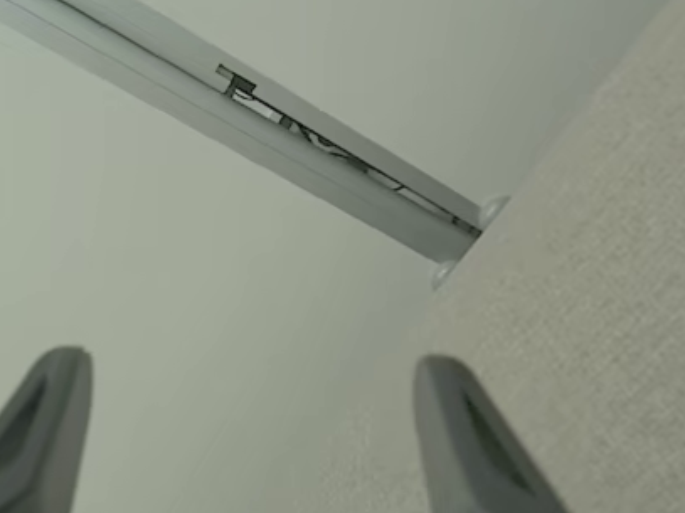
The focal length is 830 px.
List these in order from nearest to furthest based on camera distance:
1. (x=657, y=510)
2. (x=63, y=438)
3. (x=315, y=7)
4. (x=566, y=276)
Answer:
1. (x=63, y=438)
2. (x=657, y=510)
3. (x=566, y=276)
4. (x=315, y=7)

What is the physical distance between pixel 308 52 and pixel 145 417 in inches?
15.64

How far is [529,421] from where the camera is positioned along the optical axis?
0.992 ft

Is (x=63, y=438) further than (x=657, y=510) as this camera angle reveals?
No

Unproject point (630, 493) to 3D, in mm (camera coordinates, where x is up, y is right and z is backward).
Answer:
(-69, 84, -242)

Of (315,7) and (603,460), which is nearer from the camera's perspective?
(603,460)

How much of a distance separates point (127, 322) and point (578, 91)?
1.461 ft

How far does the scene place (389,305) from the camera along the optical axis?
77.5cm

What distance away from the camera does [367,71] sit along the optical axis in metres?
0.681

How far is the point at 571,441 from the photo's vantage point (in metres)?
0.277

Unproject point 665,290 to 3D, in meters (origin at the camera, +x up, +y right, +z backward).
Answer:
(-0.011, 0.104, -0.277)

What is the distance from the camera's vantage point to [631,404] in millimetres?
261

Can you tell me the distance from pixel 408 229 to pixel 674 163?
1.432ft

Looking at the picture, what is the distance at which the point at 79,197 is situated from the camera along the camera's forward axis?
2.323 feet

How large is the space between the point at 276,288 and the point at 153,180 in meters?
0.150

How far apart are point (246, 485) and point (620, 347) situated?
650 mm

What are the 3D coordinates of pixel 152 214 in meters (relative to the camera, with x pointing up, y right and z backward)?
(0.038, -0.169, -0.720)

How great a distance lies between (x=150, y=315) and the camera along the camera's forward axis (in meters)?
0.764

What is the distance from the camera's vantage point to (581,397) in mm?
284

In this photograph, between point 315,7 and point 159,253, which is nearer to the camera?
point 315,7

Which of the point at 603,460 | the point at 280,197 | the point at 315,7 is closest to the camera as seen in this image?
the point at 603,460

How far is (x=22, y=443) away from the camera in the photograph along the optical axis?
85 mm
